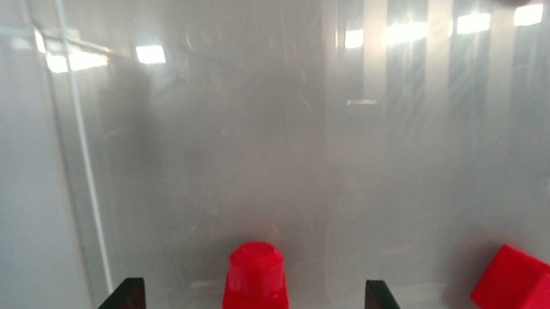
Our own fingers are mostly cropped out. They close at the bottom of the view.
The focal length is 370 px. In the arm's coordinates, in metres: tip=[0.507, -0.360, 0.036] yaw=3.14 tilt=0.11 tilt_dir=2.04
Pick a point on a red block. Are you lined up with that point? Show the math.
Red block: pixel (531, 305)
Where the gripper would land: (255, 291)
Offset right in the picture ≈ 0.134 m
Offset up in the picture ≈ -0.015 m
Picture right, in the arm's axes = (cos(yaw), sin(yaw)) = (cos(3.14), sin(3.14)) = (-1.000, 0.002)
Picture up, in the arm's axes = (-sin(yaw), cos(yaw)) = (-0.002, -1.000)
Move = offset right × picture right + offset up × picture up = 0.134 × (-1.000, 0.002) + (-0.015) × (-0.002, -1.000) = (-0.134, 0.015) m
Target = tip + move = (0.507, -0.360) + (-0.134, 0.015) = (0.373, -0.345) m
Distance to move = √((-0.134)² + 0.015²) = 0.135 m
Lined up (within 0.02 m)? 0.135 ≥ 0.02, so no
